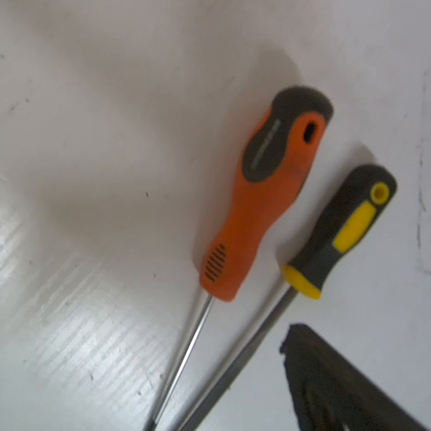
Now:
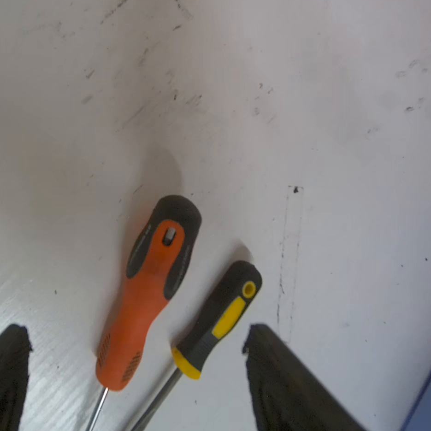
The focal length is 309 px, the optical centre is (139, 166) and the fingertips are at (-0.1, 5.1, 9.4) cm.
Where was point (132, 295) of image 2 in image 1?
[252, 199]
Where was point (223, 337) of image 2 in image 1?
[348, 251]
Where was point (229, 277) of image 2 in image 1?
[350, 183]
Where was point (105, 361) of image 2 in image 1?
[216, 267]
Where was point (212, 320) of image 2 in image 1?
[332, 230]
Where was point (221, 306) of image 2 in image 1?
[343, 213]
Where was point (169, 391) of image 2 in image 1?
[283, 311]
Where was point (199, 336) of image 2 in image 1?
[316, 250]
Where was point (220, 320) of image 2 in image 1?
[342, 229]
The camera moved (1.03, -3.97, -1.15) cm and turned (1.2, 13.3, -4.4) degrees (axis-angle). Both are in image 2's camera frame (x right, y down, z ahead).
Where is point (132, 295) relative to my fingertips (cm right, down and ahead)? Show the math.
Match in image 1: (252, 199)
Lens distortion: small
Corrected for the turn = (252, 199) rotated by (-1.2, -13.3, 4.4) degrees = (173, 209)
Parallax in y = 209 - 295 = -86 px
Pixels from centre = 209 - 166 = 43 px
Depth = (focal length · move down - pixels from centre · move ahead) / parallax = (309 · (-3.97) - 43 · (-1.15)) / (-86) = (-1226.73 - (-49.45)) / (-86) = -1177.28 / (-86) = 13.7 cm
Right of the camera ≈ -0.3 cm
Down from the camera ≈ 5.3 cm
Offset = (right, down, depth) - fingertips = (-0.3, 5.3, 13.7) - (-0.1, 5.1, 9.4) = (-0.2, 0.2, 4.3) cm
Between the fingers? no
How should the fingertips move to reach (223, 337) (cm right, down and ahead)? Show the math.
Match in image 1: (348, 251)
Lens distortion: small, but non-square pixels can throw off triangulation
Depth ≈ 15.8 cm
Right of the camera ≈ 4.3 cm
Down from the camera ≈ 8.2 cm
Offset = (right, down, depth) - fingertips = (4.3, 8.2, 15.8) - (-0.1, 5.1, 9.4) = (4.4, 3.1, 6.4) cm
Between the fingers? no
